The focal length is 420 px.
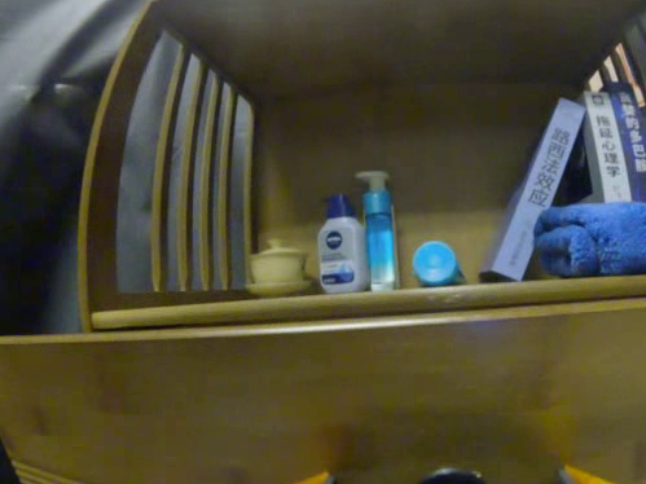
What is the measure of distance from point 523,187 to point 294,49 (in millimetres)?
381

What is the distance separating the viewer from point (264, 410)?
140 mm

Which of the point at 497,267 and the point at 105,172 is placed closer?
the point at 105,172

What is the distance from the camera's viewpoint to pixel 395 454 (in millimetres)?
128

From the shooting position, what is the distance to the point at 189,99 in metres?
0.508

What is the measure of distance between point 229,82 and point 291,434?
0.613 m

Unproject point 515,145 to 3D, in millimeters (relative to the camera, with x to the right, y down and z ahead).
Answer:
(286, -185, 602)

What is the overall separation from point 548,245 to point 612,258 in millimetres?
97

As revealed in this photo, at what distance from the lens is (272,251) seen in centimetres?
56.2

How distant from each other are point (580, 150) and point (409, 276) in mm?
315

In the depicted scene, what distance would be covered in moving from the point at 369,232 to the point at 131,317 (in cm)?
34.8

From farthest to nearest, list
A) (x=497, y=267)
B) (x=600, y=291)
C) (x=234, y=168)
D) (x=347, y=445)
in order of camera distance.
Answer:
(x=234, y=168), (x=497, y=267), (x=600, y=291), (x=347, y=445)

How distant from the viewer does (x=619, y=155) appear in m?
0.394

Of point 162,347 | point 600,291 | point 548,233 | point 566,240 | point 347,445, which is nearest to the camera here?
point 347,445

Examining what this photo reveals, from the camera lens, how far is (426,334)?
0.130 meters

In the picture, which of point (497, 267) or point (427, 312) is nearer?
point (427, 312)

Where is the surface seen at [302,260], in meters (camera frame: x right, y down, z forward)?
(-0.028, 0.028, 0.574)

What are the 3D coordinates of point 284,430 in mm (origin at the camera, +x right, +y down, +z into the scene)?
(-17, 75, 138)

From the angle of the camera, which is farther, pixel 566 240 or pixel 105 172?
pixel 105 172

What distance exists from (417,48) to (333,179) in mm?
263

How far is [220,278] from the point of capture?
56.1 cm

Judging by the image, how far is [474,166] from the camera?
61.3 centimetres

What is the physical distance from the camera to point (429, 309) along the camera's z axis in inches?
9.34
